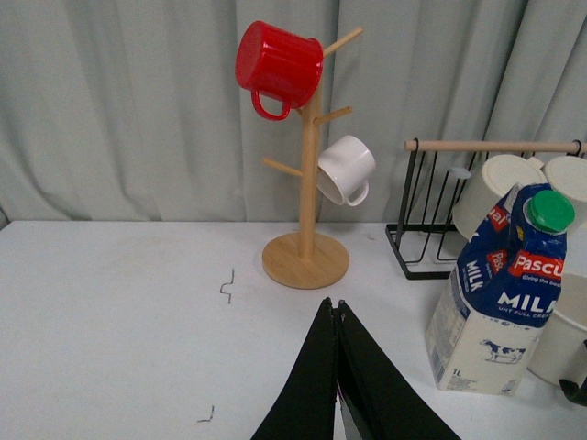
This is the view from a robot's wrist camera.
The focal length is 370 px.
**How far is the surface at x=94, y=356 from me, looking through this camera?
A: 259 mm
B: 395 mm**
B

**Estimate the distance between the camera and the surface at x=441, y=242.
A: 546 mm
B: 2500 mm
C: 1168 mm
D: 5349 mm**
A

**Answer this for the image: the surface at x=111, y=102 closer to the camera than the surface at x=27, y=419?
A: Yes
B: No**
B

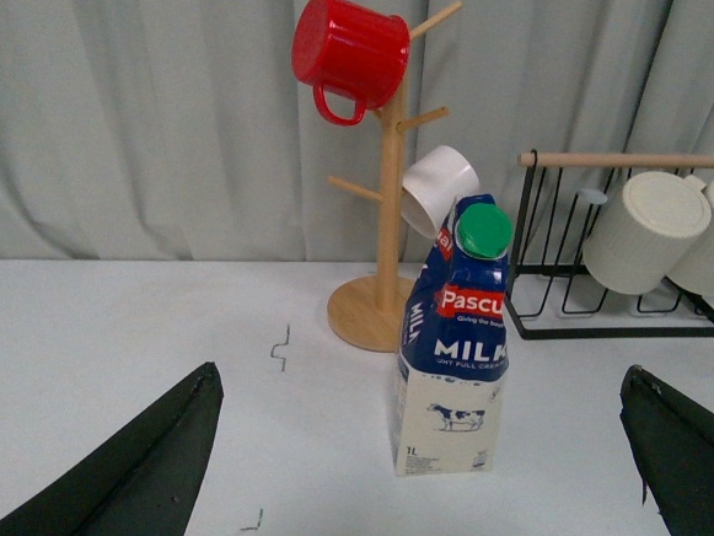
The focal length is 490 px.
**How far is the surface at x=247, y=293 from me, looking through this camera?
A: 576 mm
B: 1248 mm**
A

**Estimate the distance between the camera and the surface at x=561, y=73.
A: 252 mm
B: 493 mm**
B

